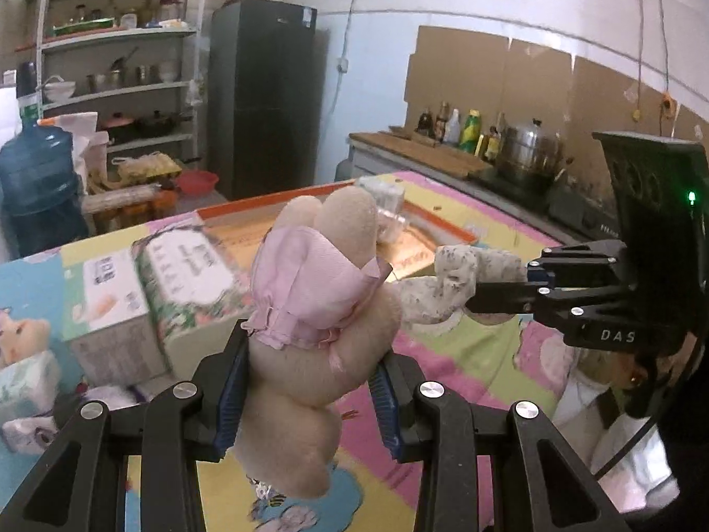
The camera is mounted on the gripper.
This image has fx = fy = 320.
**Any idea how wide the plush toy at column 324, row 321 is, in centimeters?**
4

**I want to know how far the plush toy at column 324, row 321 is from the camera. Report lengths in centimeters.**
9

